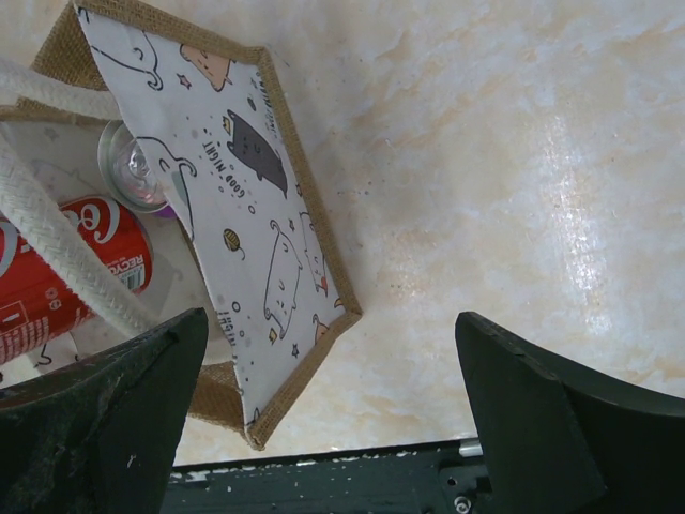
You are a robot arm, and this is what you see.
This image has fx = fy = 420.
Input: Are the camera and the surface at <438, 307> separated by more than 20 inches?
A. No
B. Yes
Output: A
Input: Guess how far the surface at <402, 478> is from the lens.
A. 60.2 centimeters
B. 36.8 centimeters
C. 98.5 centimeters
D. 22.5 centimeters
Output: B
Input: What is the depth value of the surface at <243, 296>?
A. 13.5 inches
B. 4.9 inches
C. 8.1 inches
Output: C
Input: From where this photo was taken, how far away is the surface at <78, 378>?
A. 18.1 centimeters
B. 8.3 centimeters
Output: B
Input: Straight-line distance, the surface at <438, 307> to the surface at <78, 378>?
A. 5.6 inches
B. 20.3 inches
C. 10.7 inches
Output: C
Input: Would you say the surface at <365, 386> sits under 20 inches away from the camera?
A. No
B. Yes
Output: B
